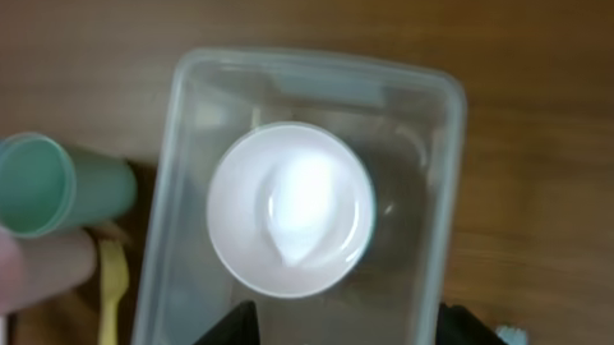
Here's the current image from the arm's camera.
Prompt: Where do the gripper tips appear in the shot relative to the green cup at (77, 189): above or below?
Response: In the shot, the gripper tips are below the green cup at (77, 189).

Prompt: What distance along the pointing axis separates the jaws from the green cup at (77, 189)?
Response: About 188 mm.

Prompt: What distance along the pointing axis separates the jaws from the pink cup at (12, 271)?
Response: About 171 mm.

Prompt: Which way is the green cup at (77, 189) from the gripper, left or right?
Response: Left, no doubt.

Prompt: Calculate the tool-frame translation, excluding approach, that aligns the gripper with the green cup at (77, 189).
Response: Move 203 mm to the left and 65 mm down.

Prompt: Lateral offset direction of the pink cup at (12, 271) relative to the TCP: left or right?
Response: I'd say left.

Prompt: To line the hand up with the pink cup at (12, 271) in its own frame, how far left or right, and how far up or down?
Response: To center the pink cup at (12, 271) on the tool axis, the gripper moves 258 mm to the left and 125 mm down.

